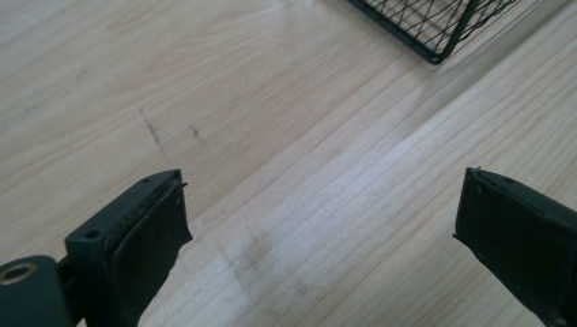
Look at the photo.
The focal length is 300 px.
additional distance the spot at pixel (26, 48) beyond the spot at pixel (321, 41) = 3 centimetres
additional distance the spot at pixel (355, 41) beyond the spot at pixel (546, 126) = 3 centimetres
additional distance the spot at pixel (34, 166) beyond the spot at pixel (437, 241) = 4 centimetres
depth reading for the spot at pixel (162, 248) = 8 centimetres
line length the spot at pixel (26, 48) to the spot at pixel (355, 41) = 24 centimetres
